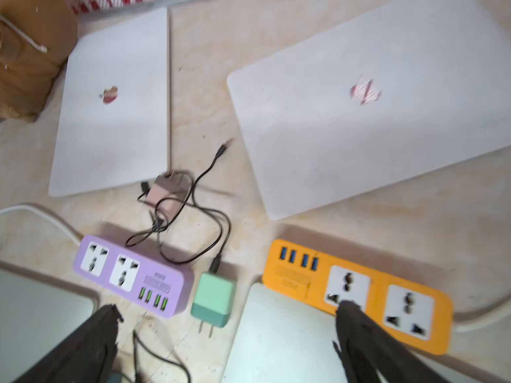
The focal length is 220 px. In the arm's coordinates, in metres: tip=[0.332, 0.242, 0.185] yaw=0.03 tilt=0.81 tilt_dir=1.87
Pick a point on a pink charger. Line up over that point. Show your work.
Pink charger: at (166, 193)
Going straight down, the gripper lands at: (264, 293)
Error right in the image ≈ -0.120 m
Error up in the image ≈ 0.112 m
Image right, in the arm's axes = (cos(yaw), sin(yaw)) = (cos(0.03), sin(0.03)) = (1.000, 0.030)
Image up, in the arm's axes = (-sin(yaw), cos(yaw)) = (-0.030, 1.000)
Move = error right * image right + error up * image up = -0.120 * (1.000, 0.030) + 0.112 * (-0.030, 1.000) = (-0.123, 0.108) m
Target = tip + move = (0.332, 0.242) + (-0.123, 0.108) = (0.209, 0.350) m
Length of the move = sqrt((-0.123)^2 + 0.108^2) = 0.164 m
Lined up already (within 0.02 m)? 0.164 >= 0.02, so no
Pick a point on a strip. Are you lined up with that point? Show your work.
Strip: at (132, 272)
Going straight down, the gripper lands at: (264, 293)
Error right in the image ≈ -0.155 m
Error up in the image ≈ 0.020 m
Image right, in the arm's axes = (cos(yaw), sin(yaw)) = (cos(0.03), sin(0.03)) = (1.000, 0.030)
Image up, in the arm's axes = (-sin(yaw), cos(yaw)) = (-0.030, 1.000)
Move = error right * image right + error up * image up = -0.155 * (1.000, 0.030) + 0.020 * (-0.030, 1.000) = (-0.156, 0.015) m
Target = tip + move = (0.332, 0.242) + (-0.156, 0.015) = (0.176, 0.257) m
Length of the move = sqrt((-0.156)^2 + 0.015^2) = 0.157 m
Lined up (within 0.02 m)? 0.157 >= 0.02, so no
